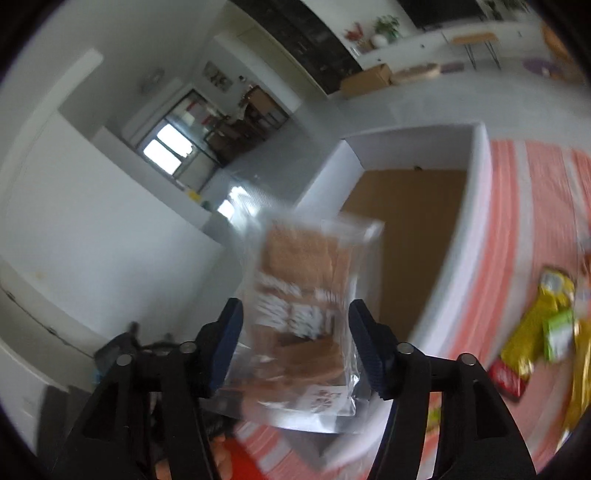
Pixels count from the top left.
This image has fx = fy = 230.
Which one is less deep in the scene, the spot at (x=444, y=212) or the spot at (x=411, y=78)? The spot at (x=444, y=212).
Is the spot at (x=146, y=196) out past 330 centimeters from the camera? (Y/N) N.
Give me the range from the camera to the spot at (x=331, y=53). 218 centimeters.
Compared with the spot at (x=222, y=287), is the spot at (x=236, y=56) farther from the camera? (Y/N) Y.
